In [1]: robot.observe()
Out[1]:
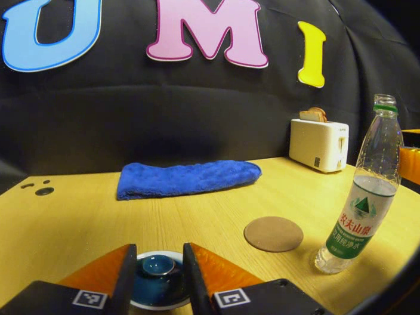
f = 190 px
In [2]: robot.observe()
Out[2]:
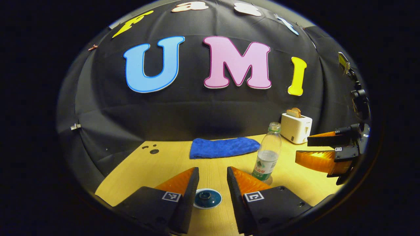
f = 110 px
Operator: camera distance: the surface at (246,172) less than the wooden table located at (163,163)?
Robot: yes
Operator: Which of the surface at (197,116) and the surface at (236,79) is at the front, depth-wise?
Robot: the surface at (236,79)
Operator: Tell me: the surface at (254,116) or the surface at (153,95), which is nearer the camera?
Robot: the surface at (153,95)
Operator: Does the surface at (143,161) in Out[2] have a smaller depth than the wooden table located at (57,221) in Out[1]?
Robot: no
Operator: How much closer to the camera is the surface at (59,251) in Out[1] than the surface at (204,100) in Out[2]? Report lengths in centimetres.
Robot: 30.8 cm
